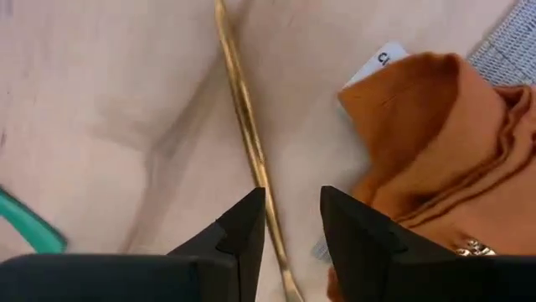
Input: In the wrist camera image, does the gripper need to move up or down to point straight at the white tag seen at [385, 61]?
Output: up
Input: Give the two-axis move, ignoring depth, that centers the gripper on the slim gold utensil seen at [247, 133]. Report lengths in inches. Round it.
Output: left 1, up 1
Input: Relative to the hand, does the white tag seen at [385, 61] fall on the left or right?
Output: right
